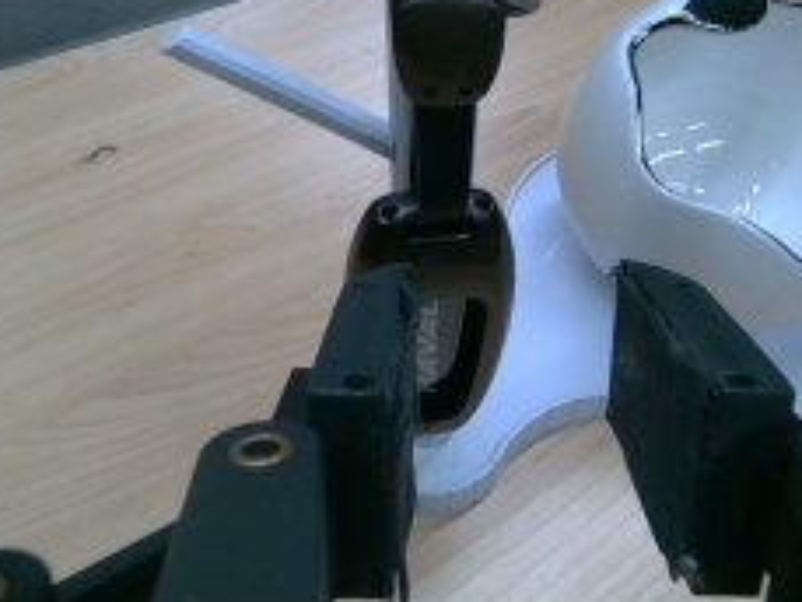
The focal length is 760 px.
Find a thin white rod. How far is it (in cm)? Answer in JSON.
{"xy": [274, 82], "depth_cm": 15.4}
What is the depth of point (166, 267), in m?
0.33
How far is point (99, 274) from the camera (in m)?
0.32
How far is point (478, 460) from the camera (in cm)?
25.6
